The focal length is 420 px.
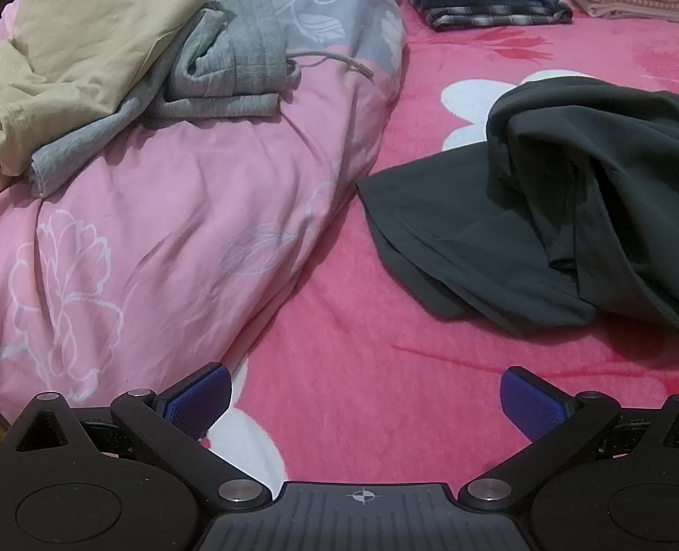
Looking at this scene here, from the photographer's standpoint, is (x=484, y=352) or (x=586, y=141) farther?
(x=484, y=352)

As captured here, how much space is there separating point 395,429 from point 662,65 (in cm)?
55.1

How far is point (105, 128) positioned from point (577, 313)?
0.357 meters

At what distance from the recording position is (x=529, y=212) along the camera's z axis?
0.956 ft

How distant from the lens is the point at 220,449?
266 millimetres

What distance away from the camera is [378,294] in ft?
0.983

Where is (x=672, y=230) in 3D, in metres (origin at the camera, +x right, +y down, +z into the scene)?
(0.178, -0.024, 0.175)

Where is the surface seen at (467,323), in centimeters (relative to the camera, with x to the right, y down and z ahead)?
(8.4, 3.1, 26.7)

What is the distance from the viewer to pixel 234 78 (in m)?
0.309

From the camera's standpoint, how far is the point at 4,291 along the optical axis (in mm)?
213

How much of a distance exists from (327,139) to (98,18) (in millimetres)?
251

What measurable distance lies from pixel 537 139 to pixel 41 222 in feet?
1.107

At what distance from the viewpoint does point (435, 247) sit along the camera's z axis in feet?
0.912

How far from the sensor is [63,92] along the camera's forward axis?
256 millimetres

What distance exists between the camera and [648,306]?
0.189m

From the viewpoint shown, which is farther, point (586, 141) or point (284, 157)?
point (284, 157)

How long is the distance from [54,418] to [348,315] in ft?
0.755

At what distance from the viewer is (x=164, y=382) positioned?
247 mm

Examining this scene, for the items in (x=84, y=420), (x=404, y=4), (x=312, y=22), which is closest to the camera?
(x=84, y=420)

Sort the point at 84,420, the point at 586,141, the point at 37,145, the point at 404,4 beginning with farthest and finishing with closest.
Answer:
the point at 404,4, the point at 37,145, the point at 586,141, the point at 84,420

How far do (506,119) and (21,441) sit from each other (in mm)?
310

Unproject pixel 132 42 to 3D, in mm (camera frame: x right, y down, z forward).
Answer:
(-171, -188, 276)
